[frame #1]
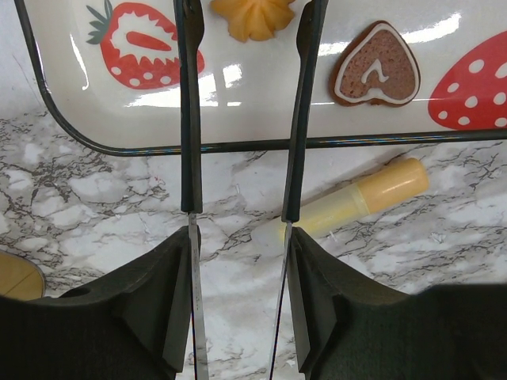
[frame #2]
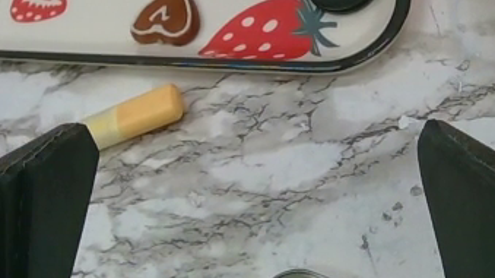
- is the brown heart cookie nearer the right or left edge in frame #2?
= left
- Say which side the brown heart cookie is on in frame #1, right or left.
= right
